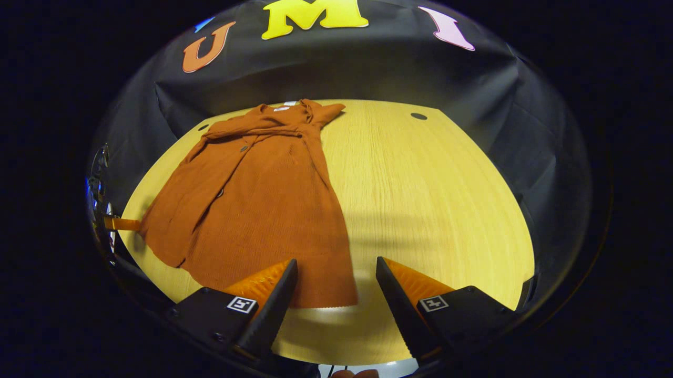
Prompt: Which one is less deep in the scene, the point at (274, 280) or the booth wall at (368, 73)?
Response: point at (274, 280)

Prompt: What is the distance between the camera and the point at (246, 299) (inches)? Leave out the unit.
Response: 2.6

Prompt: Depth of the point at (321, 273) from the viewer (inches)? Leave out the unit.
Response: 6.3

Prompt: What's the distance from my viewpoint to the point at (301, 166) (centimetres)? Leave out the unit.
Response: 26.6

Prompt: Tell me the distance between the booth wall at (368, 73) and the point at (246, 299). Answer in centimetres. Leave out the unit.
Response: 64.4

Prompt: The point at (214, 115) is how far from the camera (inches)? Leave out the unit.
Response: 22.4

